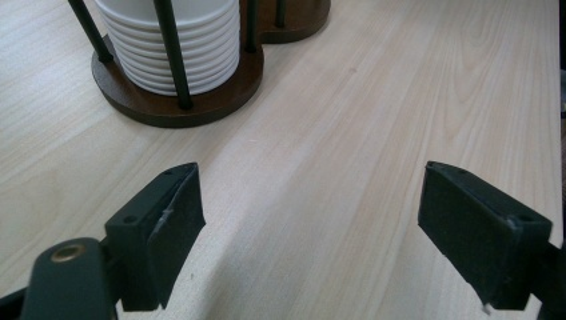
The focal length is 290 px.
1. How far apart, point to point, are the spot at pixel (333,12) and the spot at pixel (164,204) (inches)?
9.5 inches
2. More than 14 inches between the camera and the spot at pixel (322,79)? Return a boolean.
false
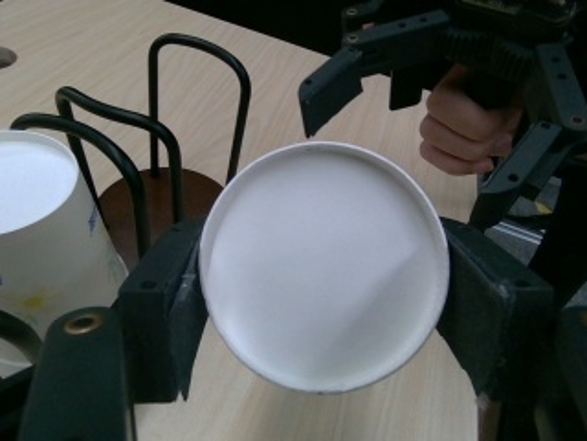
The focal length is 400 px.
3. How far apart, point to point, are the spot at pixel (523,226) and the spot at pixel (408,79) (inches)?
53.8 inches
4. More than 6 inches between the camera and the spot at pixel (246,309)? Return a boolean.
false
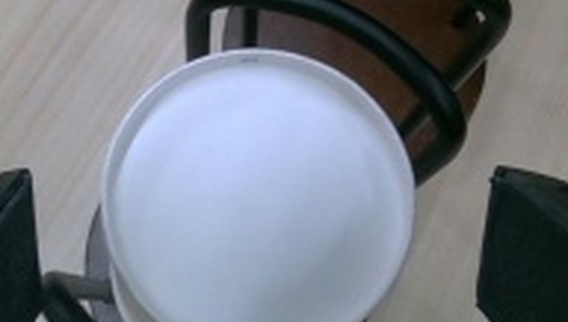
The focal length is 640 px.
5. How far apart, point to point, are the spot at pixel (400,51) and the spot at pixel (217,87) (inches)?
1.5 inches
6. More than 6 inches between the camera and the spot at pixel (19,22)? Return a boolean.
true
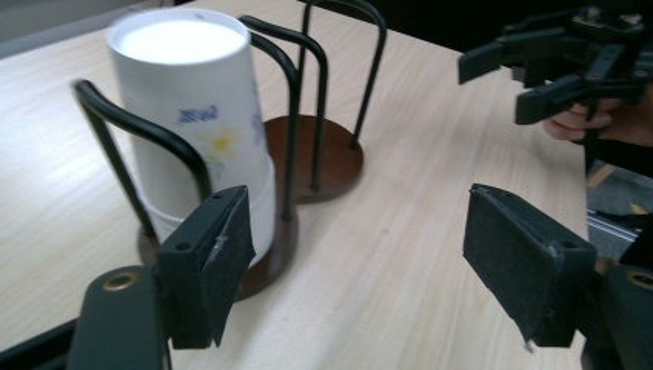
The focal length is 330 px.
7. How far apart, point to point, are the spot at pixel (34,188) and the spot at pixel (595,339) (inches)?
12.8 inches
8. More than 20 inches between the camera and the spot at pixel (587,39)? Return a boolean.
false
